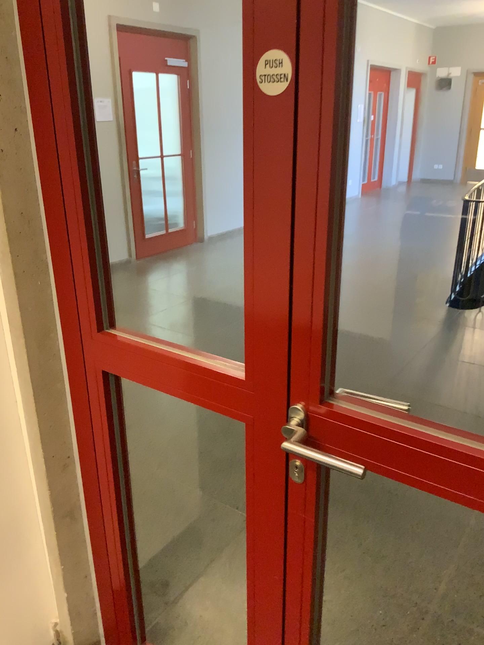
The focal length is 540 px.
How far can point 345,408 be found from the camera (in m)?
0.90

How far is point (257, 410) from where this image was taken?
980 millimetres

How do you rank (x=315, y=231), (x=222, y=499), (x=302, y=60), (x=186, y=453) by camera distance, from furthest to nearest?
(x=222, y=499) → (x=186, y=453) → (x=315, y=231) → (x=302, y=60)

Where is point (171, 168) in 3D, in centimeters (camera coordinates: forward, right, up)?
(170, -22, 46)

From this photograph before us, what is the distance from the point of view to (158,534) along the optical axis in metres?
2.04

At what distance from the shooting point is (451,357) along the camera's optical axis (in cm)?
362

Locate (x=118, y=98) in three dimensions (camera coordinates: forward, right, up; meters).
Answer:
(1.49, -0.34, 0.60)

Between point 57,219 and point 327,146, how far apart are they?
67 centimetres

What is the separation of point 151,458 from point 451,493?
1255 mm

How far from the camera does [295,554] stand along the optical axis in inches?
40.7

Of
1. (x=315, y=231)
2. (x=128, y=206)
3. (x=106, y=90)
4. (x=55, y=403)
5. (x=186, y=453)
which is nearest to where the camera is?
(x=315, y=231)

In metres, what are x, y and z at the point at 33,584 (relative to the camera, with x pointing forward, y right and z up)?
(1.58, -0.61, -0.79)

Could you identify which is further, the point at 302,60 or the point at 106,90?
the point at 106,90

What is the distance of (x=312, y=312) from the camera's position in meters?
0.84

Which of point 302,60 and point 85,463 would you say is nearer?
point 302,60

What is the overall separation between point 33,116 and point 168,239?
710 millimetres

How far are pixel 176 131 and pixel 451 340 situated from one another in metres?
2.91

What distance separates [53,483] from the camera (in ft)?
4.68

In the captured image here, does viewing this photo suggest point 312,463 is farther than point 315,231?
Yes

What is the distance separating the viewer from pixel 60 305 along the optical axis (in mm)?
1252

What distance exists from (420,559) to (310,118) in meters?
1.83

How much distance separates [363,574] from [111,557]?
0.96m

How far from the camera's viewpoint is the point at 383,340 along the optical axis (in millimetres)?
3926
